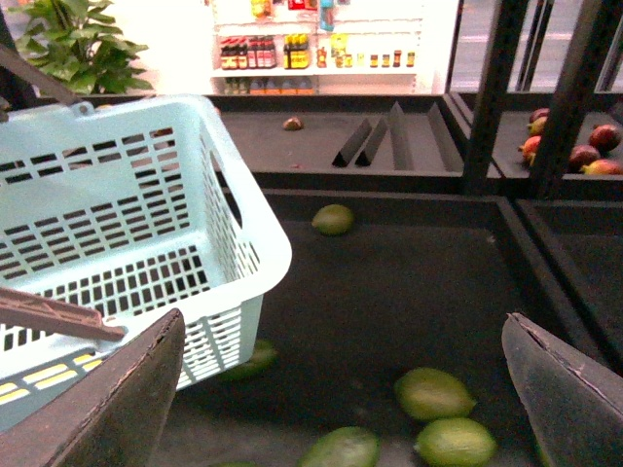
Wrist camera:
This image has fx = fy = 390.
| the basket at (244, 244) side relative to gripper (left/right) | Left. |
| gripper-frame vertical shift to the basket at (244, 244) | Down: 11.2cm. |
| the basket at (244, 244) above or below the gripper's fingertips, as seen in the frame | Above. |
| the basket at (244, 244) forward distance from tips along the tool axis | 22.7cm. |
